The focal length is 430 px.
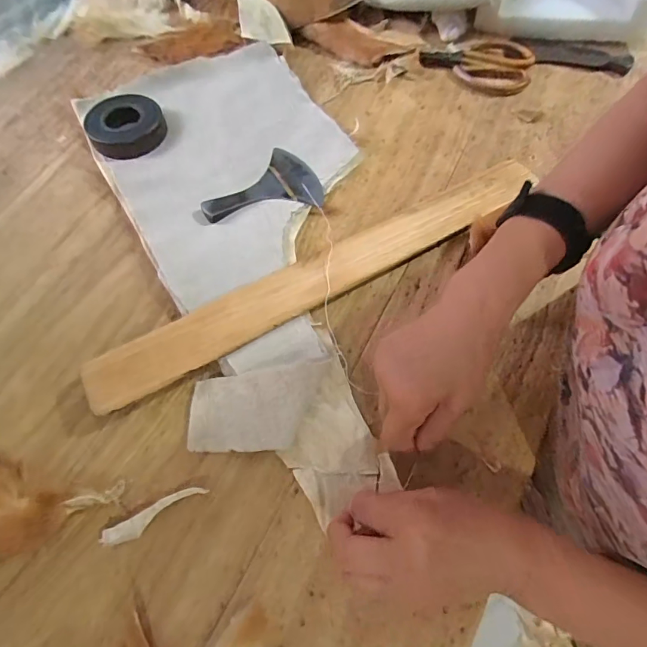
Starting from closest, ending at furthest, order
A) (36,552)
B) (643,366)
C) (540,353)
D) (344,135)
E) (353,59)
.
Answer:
(643,366)
(36,552)
(540,353)
(344,135)
(353,59)

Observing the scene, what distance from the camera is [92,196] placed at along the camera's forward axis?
498 millimetres

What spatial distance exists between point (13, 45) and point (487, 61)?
663 mm

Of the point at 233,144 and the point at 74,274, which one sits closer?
the point at 74,274

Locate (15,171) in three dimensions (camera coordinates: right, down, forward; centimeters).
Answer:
(-35.7, -17.6, 52.0)

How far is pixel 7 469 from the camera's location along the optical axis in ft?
1.143

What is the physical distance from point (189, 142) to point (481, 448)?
0.466m

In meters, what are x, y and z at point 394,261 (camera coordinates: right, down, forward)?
(0.072, -0.061, 0.427)

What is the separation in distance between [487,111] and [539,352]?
346 millimetres

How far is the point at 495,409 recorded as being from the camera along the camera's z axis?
361 millimetres

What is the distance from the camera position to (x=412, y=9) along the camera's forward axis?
639 millimetres

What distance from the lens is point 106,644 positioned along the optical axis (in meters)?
0.294

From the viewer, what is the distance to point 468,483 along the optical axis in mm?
332

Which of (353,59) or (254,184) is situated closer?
(254,184)

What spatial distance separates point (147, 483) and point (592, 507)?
32.6 cm

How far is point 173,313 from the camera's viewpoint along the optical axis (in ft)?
1.392

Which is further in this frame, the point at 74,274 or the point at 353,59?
the point at 353,59

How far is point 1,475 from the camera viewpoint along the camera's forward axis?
344mm

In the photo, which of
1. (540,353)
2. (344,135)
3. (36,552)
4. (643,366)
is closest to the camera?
(643,366)

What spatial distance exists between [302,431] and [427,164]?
349 millimetres

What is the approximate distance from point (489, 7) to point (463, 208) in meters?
0.359

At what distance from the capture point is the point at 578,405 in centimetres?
27.3

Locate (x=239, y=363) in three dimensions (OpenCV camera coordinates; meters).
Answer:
(-0.073, 0.036, 0.377)
